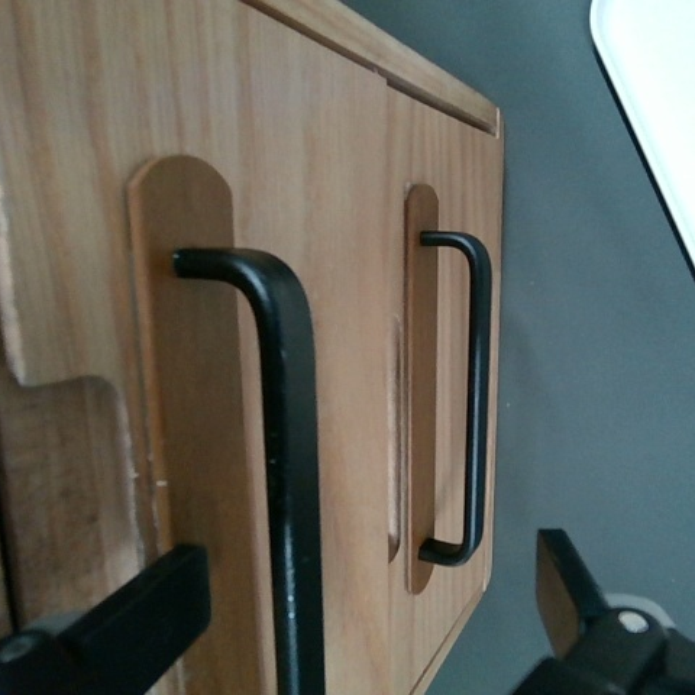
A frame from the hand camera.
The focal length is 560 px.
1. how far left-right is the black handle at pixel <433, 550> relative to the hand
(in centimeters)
Right by 2.6 cm
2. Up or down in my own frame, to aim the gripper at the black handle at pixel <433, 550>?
Down
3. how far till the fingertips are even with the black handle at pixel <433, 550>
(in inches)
5.1 in
